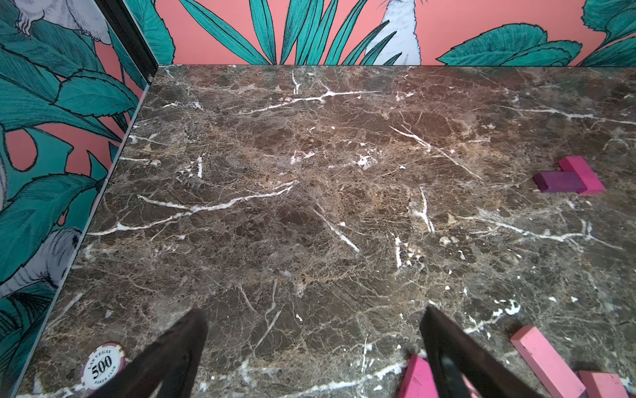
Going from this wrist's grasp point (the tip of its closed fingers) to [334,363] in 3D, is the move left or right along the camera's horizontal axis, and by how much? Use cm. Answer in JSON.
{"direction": "right", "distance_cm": 2.4}

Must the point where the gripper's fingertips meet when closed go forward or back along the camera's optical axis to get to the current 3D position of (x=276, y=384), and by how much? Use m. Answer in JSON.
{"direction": "forward", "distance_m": 0.138}

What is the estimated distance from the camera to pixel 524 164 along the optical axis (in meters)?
0.380

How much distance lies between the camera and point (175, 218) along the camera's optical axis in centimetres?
31.4

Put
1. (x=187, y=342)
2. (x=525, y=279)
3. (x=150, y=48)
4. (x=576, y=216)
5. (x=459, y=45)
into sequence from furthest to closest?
(x=459, y=45)
(x=150, y=48)
(x=576, y=216)
(x=525, y=279)
(x=187, y=342)

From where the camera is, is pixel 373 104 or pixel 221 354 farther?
pixel 373 104

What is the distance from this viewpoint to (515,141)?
0.404 metres

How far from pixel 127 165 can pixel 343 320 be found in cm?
38.3

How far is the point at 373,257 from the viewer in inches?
11.73

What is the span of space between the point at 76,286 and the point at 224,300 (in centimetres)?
17.9

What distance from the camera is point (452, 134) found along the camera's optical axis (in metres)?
0.407

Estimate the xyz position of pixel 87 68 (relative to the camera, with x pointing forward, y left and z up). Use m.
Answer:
(0.365, 0.369, 0.190)

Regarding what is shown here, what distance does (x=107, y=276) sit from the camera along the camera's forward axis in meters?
0.275

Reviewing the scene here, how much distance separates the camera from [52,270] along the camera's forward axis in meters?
0.300

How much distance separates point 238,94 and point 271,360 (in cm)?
41.5

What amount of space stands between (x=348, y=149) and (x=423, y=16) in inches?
12.75

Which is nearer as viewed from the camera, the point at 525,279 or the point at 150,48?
the point at 525,279

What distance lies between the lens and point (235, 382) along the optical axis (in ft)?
0.762

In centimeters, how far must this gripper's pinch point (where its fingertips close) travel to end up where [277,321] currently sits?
19.2

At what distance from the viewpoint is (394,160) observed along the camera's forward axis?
375 mm

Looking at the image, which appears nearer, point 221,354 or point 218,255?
point 221,354

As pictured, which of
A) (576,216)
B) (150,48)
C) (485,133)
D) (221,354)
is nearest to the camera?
(221,354)

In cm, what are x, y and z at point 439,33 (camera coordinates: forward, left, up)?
(48.5, -27.7, 32.4)

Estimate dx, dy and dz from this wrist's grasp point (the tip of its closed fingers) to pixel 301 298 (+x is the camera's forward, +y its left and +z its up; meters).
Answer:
(0.176, 0.014, -0.070)

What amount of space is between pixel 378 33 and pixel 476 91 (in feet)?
0.771

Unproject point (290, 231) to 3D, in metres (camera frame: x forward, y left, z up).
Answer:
(0.312, 0.031, -0.050)

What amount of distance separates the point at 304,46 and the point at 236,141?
0.875 feet
